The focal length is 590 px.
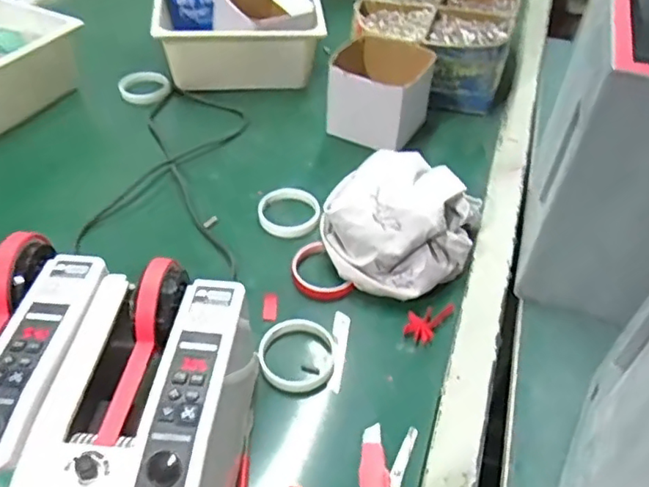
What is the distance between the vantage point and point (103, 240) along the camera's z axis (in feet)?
2.572

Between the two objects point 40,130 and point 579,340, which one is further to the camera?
point 40,130

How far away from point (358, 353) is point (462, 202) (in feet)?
0.755

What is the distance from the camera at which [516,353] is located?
68.0 centimetres

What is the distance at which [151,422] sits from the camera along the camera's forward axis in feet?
1.458

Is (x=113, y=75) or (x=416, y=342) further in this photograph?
(x=113, y=75)

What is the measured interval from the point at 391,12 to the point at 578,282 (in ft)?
2.027

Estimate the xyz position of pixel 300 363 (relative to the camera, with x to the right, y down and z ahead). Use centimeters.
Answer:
(-2.7, 13.2, 65.1)

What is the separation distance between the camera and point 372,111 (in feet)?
2.909

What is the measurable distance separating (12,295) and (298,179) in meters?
0.449

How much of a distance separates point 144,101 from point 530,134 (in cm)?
65.3

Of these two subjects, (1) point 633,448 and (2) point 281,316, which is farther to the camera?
(2) point 281,316

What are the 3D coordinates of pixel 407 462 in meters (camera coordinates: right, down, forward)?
(0.081, 0.213, 0.573)

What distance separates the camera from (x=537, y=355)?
26.39 inches

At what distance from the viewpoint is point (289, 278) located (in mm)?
740

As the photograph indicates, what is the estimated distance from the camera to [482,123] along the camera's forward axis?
1.003 metres

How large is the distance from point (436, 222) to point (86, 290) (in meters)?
0.384

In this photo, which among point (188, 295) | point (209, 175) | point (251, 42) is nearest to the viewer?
point (188, 295)

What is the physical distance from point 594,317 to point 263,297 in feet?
1.275

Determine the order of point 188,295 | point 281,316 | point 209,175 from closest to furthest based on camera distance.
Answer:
point 188,295
point 281,316
point 209,175

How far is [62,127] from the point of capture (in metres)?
0.975

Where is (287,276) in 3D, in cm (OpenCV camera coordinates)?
(-4.6, 4.2, 74.2)

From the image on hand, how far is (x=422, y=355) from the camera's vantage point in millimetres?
660
